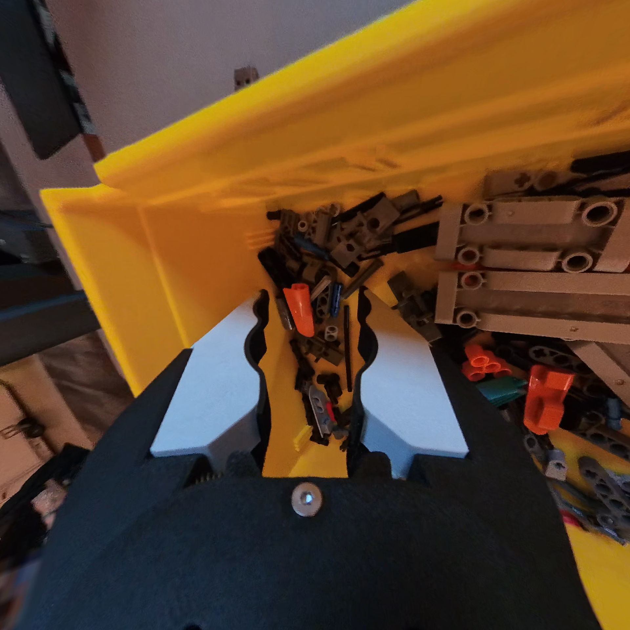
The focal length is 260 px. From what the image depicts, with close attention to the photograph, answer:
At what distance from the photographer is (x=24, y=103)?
23.6 cm

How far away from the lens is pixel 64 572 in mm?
45

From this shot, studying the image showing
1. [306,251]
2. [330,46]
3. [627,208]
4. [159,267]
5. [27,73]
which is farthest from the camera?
[27,73]

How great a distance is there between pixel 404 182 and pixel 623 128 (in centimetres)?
6.1

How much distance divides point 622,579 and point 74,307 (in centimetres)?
43.6

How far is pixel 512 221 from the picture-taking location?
0.091 m

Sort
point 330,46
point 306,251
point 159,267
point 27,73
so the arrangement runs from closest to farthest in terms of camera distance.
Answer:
point 330,46
point 159,267
point 306,251
point 27,73

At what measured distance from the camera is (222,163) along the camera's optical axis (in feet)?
0.202

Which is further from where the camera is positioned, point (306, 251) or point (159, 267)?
point (306, 251)

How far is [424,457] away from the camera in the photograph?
0.061m

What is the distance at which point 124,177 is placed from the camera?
6.4cm

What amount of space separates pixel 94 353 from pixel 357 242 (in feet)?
9.852

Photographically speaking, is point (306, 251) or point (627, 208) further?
point (306, 251)

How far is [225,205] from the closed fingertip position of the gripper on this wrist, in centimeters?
6.4

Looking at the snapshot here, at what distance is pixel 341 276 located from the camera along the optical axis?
154 mm

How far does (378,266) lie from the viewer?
13.9cm

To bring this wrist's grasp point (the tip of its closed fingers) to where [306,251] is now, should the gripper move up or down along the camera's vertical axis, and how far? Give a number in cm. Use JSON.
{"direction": "up", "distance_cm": 2.2}

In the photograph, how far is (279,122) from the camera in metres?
0.045

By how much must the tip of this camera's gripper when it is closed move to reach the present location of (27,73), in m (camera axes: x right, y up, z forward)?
(-0.235, 0.184, 0.063)

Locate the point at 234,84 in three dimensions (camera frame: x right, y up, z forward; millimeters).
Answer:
(-44, 125, 143)

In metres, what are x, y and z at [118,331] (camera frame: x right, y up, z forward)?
(-0.073, -0.006, 0.098)

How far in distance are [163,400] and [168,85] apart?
0.635 ft

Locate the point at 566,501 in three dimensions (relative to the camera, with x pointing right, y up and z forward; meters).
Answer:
(0.130, -0.097, 0.137)

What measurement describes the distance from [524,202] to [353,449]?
181 millimetres

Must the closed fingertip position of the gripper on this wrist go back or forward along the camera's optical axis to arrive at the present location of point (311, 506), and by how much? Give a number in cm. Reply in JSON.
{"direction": "back", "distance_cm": 10.0}

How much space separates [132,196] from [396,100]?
8.4 cm

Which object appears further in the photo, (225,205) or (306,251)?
(306,251)
